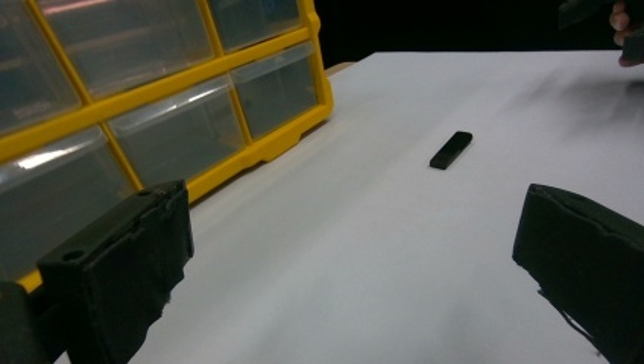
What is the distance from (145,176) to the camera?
0.287 m

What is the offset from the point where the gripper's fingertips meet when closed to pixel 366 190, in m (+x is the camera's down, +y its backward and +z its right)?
(0.000, -0.185, 0.031)

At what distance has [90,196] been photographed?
0.260m

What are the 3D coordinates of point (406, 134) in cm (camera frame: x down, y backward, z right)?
(-5.5, -37.3, 9.5)

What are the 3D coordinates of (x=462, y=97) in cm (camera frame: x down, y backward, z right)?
(-11.1, -42.9, 18.3)

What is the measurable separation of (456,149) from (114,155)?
11.80 inches

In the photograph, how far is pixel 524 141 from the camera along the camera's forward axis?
0.317 m

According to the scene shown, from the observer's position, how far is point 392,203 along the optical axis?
0.275 metres

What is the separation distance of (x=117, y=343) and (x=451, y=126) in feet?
1.214

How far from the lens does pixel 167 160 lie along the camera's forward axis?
29.9cm

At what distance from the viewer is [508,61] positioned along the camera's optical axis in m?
0.512

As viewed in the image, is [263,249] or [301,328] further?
[263,249]

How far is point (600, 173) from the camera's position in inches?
10.19

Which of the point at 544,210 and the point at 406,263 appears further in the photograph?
the point at 406,263

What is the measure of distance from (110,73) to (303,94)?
0.684 ft

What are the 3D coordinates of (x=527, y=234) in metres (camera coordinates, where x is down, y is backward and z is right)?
(0.014, -0.086, 0.054)

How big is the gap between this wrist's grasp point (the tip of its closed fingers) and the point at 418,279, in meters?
0.120

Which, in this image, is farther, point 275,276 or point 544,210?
point 275,276

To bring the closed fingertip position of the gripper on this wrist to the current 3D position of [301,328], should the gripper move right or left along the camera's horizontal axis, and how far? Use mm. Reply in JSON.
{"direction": "left", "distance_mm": 22}

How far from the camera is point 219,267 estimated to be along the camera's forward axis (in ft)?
0.817

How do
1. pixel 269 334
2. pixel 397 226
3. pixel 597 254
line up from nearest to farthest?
pixel 597 254
pixel 269 334
pixel 397 226

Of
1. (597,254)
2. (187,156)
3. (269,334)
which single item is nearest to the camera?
(597,254)

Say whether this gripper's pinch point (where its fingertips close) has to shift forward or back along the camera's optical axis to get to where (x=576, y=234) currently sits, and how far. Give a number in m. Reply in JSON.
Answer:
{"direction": "back", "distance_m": 0.041}

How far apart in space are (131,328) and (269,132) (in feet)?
1.073

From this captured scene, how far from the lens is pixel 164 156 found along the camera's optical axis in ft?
0.969

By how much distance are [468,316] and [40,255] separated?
300 mm

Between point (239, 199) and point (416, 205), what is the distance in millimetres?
168
